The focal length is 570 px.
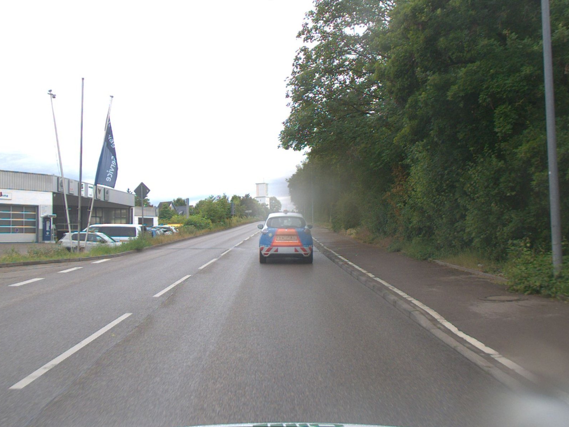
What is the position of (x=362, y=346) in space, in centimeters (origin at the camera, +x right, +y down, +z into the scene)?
(92, 149, 679)

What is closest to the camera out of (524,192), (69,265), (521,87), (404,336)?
(404,336)

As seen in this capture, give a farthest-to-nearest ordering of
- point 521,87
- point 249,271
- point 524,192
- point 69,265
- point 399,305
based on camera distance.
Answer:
point 69,265
point 249,271
point 524,192
point 521,87
point 399,305

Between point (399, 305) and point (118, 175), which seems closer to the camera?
point (399, 305)

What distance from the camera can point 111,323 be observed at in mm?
8003

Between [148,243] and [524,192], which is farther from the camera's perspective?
[148,243]

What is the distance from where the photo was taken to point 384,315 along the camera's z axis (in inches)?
345

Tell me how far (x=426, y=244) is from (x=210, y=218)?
41.8m

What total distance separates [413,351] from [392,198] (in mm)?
17111

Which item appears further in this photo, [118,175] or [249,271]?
[118,175]

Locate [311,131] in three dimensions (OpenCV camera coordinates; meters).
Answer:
(1.16, -3.37, 24.78)

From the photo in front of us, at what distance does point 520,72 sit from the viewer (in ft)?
37.7

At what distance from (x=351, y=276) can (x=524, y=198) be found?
437cm

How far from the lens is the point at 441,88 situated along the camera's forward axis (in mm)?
12767

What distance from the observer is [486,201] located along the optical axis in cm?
1317

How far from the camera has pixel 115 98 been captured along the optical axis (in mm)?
26331

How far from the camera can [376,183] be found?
27960 millimetres

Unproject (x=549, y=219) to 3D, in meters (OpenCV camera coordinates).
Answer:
(5.43, 0.10, 11.94)

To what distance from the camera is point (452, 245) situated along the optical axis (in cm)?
1611

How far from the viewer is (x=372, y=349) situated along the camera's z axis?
6.59 m

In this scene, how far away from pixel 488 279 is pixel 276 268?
6771 millimetres

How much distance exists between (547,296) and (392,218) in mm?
13891

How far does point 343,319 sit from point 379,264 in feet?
24.8
